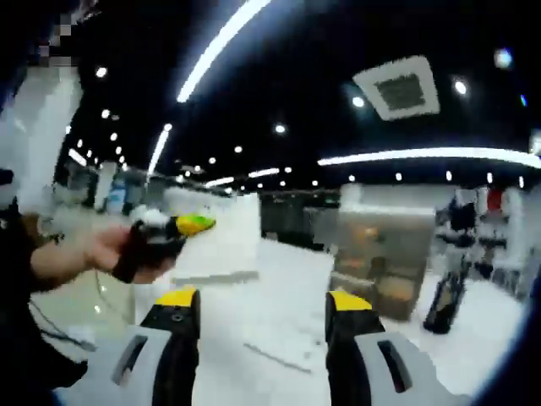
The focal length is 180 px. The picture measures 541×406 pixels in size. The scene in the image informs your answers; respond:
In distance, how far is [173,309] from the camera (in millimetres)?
76

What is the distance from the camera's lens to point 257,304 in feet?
1.09

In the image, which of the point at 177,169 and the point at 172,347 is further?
the point at 177,169

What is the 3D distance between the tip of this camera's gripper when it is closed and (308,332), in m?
0.18

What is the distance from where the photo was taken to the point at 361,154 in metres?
3.46

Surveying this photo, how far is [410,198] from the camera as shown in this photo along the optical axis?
384.9 centimetres

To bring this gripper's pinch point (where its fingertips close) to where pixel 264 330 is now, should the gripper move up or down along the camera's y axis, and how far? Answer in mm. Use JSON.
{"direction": "down", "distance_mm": 130}

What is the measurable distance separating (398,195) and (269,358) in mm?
5590

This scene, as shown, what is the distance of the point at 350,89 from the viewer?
1.84m

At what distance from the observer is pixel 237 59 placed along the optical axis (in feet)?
5.38

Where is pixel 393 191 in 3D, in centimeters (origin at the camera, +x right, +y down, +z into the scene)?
(377.8, -54.0, 431.8)

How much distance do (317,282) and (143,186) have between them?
667.5 cm

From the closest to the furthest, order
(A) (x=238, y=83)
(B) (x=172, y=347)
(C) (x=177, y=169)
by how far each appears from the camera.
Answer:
(B) (x=172, y=347) < (A) (x=238, y=83) < (C) (x=177, y=169)

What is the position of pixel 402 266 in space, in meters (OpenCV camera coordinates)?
(0.278, 0.116, 0.272)

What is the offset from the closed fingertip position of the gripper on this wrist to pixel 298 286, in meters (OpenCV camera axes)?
(0.085, 0.170, 0.360)

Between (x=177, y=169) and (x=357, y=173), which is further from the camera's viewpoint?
(x=177, y=169)

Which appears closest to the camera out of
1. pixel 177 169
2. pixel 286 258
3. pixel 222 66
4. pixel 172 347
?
pixel 172 347

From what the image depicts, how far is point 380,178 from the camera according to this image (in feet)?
14.80

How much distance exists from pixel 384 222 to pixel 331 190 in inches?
221.38

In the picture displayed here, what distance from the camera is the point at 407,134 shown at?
2288 millimetres

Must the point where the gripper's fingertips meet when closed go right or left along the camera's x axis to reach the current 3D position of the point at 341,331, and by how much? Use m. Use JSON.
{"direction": "right", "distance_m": 0.022}

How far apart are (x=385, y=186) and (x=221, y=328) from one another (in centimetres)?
575.6

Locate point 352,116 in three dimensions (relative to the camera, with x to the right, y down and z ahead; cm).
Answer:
(142.4, -153.5, 239.9)

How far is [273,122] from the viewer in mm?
3095

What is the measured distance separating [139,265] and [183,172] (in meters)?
6.65

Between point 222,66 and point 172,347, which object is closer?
point 172,347

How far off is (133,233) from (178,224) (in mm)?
84
